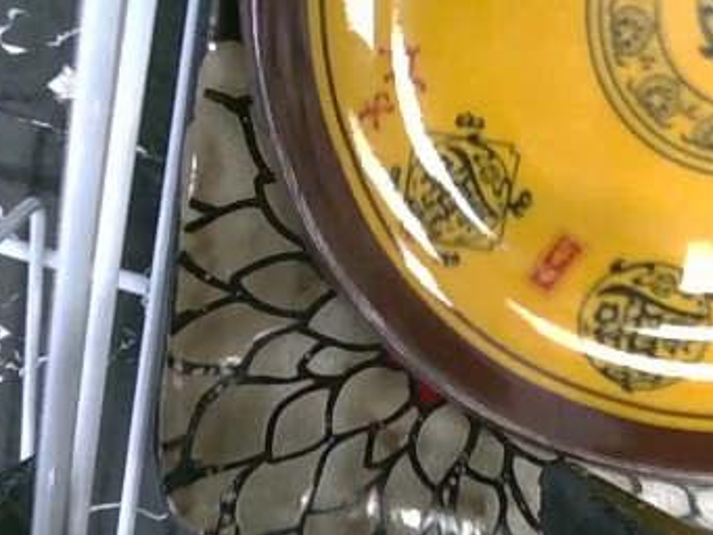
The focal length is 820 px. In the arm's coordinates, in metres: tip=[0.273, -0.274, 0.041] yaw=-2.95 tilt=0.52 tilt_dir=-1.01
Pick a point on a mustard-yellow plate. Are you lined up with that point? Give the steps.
Mustard-yellow plate: pixel (634, 136)
Where the gripper would land: (325, 450)
Gap right in the picture ≈ 0.049 m
Gap up in the picture ≈ 0.062 m
Picture right, in the arm's axes = (cos(yaw), sin(yaw)) = (cos(-2.95), sin(-2.95)) = (-0.982, -0.190)
Picture up, in the arm's axes = (-sin(yaw), cos(yaw)) = (0.190, -0.982)
Move = gap right × picture right + gap up × picture up = 0.049 × (-0.982, -0.190) + 0.062 × (0.190, -0.982) = (-0.036, -0.070) m
New position = tip + move = (0.273, -0.274) + (-0.036, -0.070) = (0.237, -0.344) m
Length of the move = √((-0.036)² + (-0.070)²) = 0.079 m
Lined up (within 0.02 m)? 0.079 ≥ 0.02, so no
